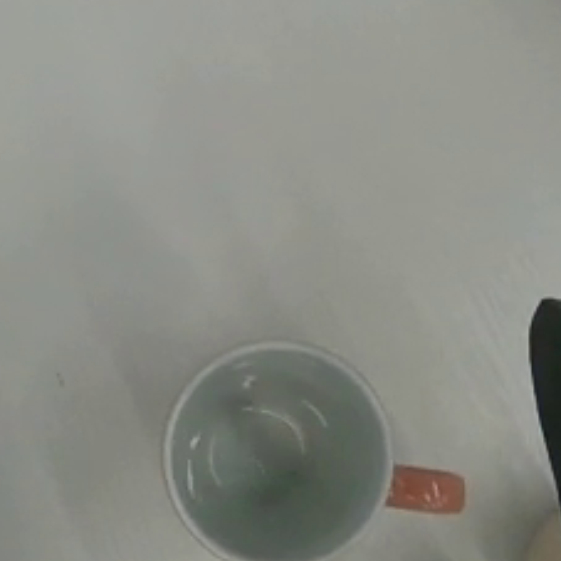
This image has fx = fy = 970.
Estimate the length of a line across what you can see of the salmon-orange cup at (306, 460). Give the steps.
Real span ≈ 6.6 cm
Edge pixels: (262, 341), (340, 552)
Span in the image = √((340 - 262)² + (552 - 341)²) = 225 px
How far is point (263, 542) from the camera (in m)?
0.307
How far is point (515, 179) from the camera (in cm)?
40.3
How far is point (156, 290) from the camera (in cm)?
38.3
